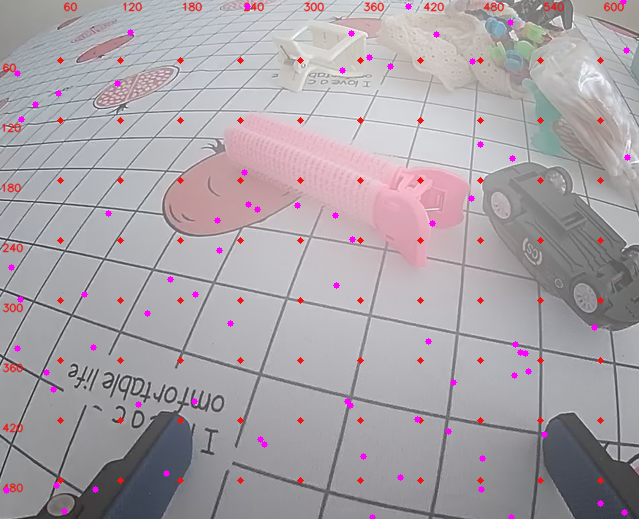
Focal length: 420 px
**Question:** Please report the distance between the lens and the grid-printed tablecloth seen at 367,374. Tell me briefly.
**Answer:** About 123 millimetres from the camera.

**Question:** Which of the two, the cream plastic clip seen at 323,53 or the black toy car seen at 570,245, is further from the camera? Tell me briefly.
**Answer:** Probably the cream plastic clip.

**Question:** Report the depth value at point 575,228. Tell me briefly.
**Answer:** About 119 millimetres.

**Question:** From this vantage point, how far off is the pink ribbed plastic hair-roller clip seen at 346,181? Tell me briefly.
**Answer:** Its depth is about 149 millimetres.

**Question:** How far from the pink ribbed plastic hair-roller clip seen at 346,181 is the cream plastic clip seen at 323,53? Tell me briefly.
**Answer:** It comes to 123 millimetres.

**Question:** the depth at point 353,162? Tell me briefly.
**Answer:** About 153 millimetres.

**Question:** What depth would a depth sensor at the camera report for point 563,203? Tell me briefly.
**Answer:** Point 563,203 sits about 124 millimetres away.

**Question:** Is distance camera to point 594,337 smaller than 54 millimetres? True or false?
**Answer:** False

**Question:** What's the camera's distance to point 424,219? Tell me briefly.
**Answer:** Point 424,219 sits about 134 millimetres away.

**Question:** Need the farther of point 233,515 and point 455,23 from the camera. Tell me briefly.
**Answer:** Point 455,23, I'd say.

